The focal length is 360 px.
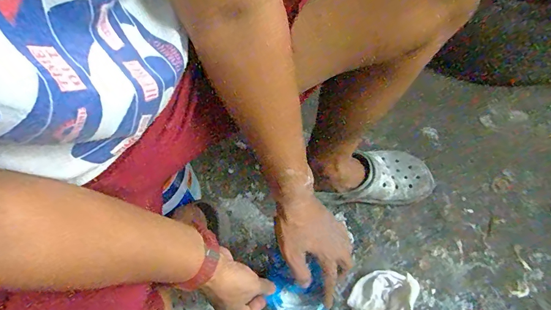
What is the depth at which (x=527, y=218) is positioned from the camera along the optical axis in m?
0.729

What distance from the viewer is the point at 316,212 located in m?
0.471

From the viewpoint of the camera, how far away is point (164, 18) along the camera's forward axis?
0.339 meters

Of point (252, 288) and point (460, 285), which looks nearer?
point (252, 288)

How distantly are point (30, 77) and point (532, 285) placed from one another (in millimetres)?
841

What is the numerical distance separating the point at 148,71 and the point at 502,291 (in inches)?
29.02

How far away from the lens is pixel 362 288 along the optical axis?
644 millimetres

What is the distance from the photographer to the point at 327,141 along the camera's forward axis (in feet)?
2.042

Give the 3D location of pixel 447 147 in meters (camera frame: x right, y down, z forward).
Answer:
(0.393, -0.016, 0.812)

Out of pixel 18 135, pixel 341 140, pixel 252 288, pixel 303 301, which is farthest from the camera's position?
pixel 341 140

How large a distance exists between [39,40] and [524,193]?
87.3 centimetres

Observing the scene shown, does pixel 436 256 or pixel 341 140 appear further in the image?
pixel 436 256

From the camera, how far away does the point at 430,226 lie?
0.718 meters

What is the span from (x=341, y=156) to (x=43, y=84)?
1.565 feet

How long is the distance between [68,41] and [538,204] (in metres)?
0.876

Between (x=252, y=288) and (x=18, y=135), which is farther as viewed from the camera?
(x=252, y=288)

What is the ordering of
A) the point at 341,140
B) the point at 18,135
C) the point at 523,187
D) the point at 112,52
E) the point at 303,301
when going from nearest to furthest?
the point at 18,135, the point at 112,52, the point at 303,301, the point at 341,140, the point at 523,187

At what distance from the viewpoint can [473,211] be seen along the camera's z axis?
738 millimetres

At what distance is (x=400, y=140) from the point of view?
31.06 inches

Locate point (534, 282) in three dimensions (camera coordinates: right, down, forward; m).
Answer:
(0.507, 0.248, 0.670)

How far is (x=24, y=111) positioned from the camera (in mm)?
222

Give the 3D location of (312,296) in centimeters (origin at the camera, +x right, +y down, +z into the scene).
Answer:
(5.6, 21.3, 52.1)

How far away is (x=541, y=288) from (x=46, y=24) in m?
0.855
